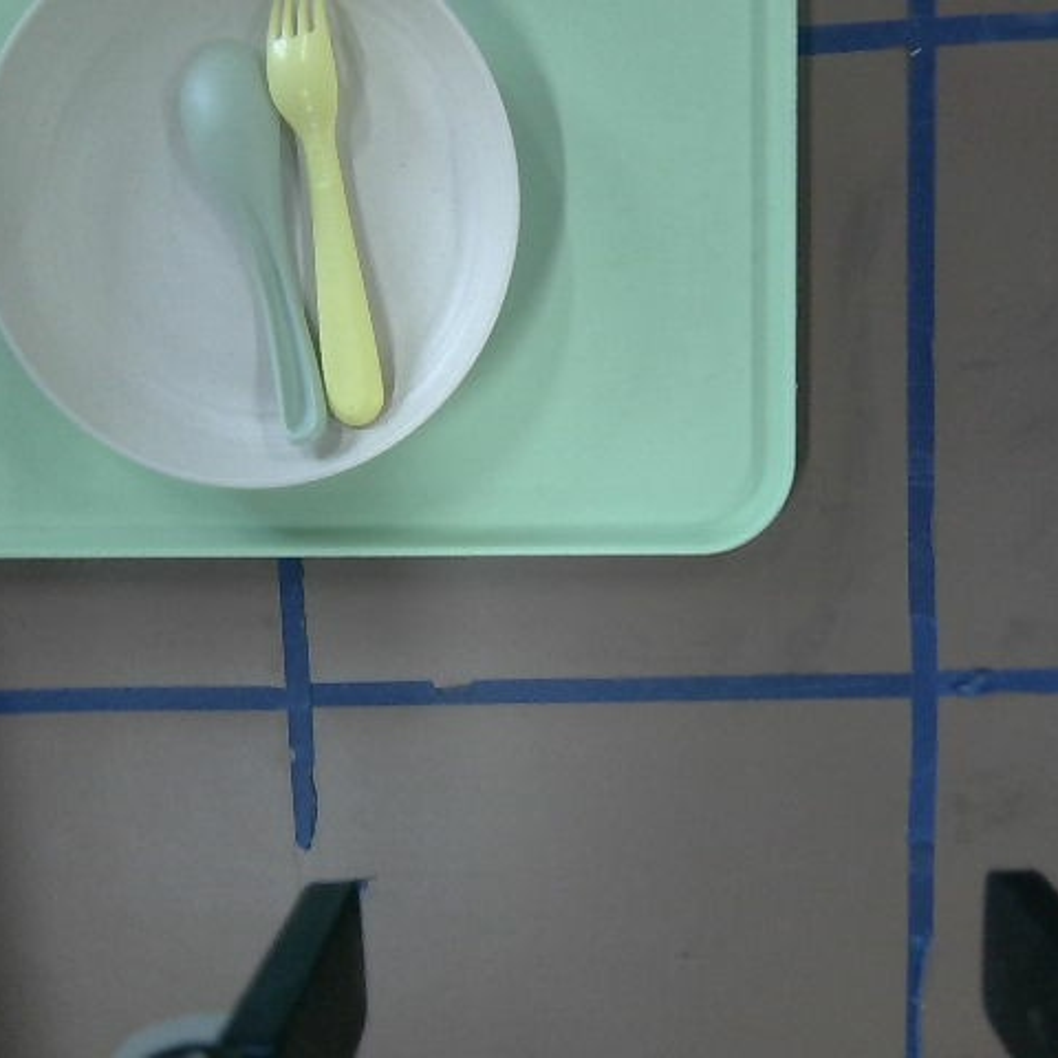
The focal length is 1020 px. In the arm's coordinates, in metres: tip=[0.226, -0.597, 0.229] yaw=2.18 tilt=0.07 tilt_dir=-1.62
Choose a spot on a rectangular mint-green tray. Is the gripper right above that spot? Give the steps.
Rectangular mint-green tray: pixel (618, 424)
Going straight down, the gripper lands at: (663, 644)
Error right in the picture ≈ -0.016 m
Error up in the picture ≈ 0.086 m
Picture right, in the arm's axes = (cos(yaw), sin(yaw)) = (cos(2.18), sin(2.18)) = (-0.572, 0.820)
Picture up, in the arm's axes = (-sin(yaw), cos(yaw)) = (-0.820, -0.572)
Move = error right × picture right + error up × picture up = -0.016 × (-0.572, 0.820) + 0.086 × (-0.820, -0.572) = (-0.061, -0.062) m
New position = tip + move = (0.226, -0.597) + (-0.061, -0.062) = (0.165, -0.659) m
Distance to move = √((-0.061)² + (-0.062)²) = 0.087 m
Lined up (within 0.02 m)? 0.087 ≥ 0.02, so no
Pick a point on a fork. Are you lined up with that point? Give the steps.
Fork: pixel (314, 115)
Going straight down, the gripper lands at: (663, 644)
Error right in the picture ≈ -0.121 m
Error up in the picture ≈ 0.195 m
Picture right, in the arm's axes = (cos(yaw), sin(yaw)) = (cos(2.18), sin(2.18)) = (-0.572, 0.820)
Picture up, in the arm's axes = (-sin(yaw), cos(yaw)) = (-0.820, -0.572)
Move = error right × picture right + error up × picture up = -0.121 × (-0.572, 0.820) + 0.195 × (-0.820, -0.572) = (-0.091, -0.211) m
New position = tip + move = (0.226, -0.597) + (-0.091, -0.211) = (0.135, -0.808) m
Distance to move = √((-0.091)² + (-0.211)²) = 0.230 m
Lined up (within 0.02 m)? 0.230 ≥ 0.02, so no
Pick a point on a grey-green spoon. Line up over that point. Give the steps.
Grey-green spoon: pixel (230, 126)
Going straight down, the gripper lands at: (663, 644)
Error right in the picture ≈ -0.154 m
Error up in the picture ≈ 0.194 m
Picture right, in the arm's axes = (cos(yaw), sin(yaw)) = (cos(2.18), sin(2.18)) = (-0.572, 0.820)
Picture up, in the arm's axes = (-sin(yaw), cos(yaw)) = (-0.820, -0.572)
Move = error right × picture right + error up × picture up = -0.154 × (-0.572, 0.820) + 0.194 × (-0.820, -0.572) = (-0.071, -0.237) m
New position = tip + move = (0.226, -0.597) + (-0.071, -0.237) = (0.155, -0.834) m
Distance to move = √((-0.071)² + (-0.237)²) = 0.247 m
Lined up to begin with (within 0.02 m)? 0.247 ≥ 0.02, so no
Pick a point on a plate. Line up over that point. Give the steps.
Plate: pixel (113, 281)
Going straight down, the gripper lands at: (663, 644)
Error right in the picture ≈ -0.206 m
Error up in the picture ≈ 0.142 m
Picture right, in the arm's axes = (cos(yaw), sin(yaw)) = (cos(2.18), sin(2.18)) = (-0.572, 0.820)
Picture up, in the arm's axes = (-sin(yaw), cos(yaw)) = (-0.820, -0.572)
Move = error right × picture right + error up × picture up = -0.206 × (-0.572, 0.820) + 0.142 × (-0.820, -0.572) = (0.001, -0.250) m
New position = tip + move = (0.226, -0.597) + (0.001, -0.250) = (0.227, -0.847) m
Distance to move = √(0.001² + (-0.250)²) = 0.250 m
Lined up to begin with (within 0.02 m)? 0.250 ≥ 0.02, so no
